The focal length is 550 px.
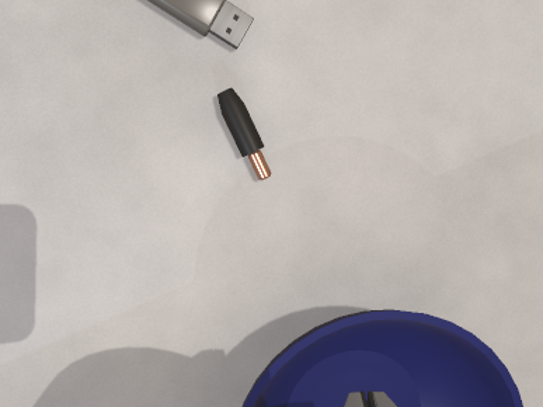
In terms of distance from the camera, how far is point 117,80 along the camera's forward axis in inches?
8.17

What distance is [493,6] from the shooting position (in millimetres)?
228

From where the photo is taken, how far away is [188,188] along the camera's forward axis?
21.4 centimetres

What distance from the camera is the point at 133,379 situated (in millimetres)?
216

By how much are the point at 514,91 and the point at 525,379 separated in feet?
0.41

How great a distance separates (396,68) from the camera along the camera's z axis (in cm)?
22.3

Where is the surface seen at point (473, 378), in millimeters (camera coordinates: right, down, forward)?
(79, 68, 213)

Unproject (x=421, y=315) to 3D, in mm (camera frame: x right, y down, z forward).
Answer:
(52, 39, 190)

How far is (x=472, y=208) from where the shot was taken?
0.23m

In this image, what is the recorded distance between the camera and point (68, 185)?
0.21 metres

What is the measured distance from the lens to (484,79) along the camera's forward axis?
0.23 metres

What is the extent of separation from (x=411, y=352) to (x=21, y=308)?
0.510 ft

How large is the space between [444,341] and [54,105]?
17.0cm
